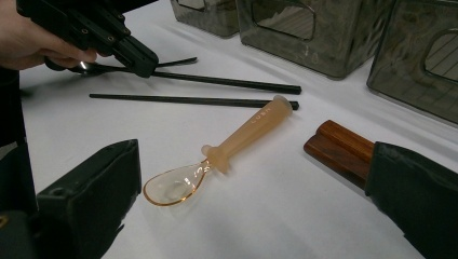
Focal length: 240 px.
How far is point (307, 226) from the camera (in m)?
0.135
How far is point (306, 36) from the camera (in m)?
0.223
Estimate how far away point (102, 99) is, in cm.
27.3
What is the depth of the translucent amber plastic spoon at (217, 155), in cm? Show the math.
Real size ≈ 12.8 cm
Edge pixels: (149, 201), (291, 108)
Apparent size = √((291 - 149)² + (201 - 108)²) = 170 px
Distance = focal length × real size / apparent size = 240 × 12.8 / 170 = 18.1 cm
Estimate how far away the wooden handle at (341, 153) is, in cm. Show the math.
Real size ≈ 3.1 cm
Edge pixels: (331, 169), (355, 132)
Apparent size = √((355 - 331)² + (169 - 132)²) = 44 px
Distance = focal length × real size / apparent size = 240 × 3.1 / 44 = 16.9 cm
